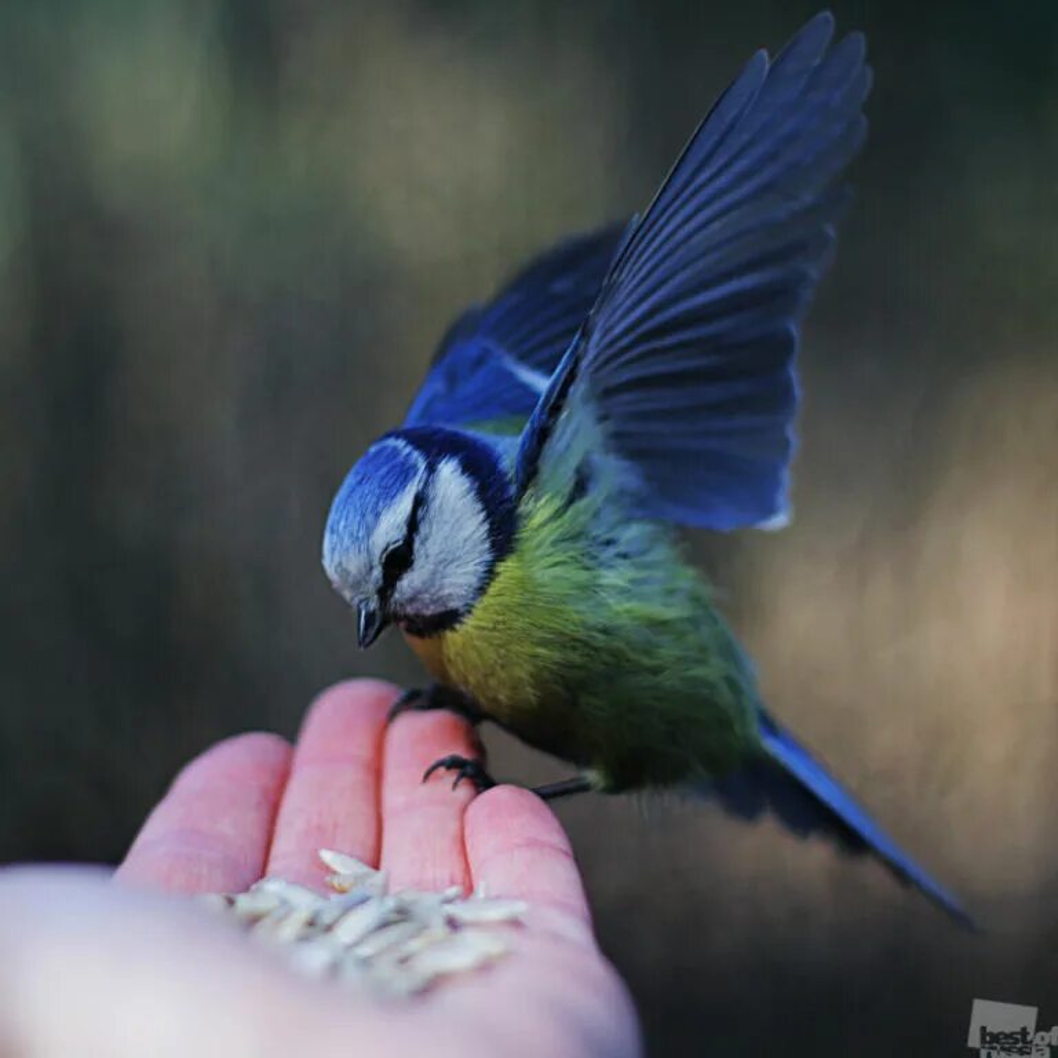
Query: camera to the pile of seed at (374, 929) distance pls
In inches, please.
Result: 8.1 inches
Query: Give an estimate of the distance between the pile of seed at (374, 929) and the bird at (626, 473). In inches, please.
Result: 3.3 inches
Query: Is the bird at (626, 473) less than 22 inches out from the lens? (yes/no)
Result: Yes
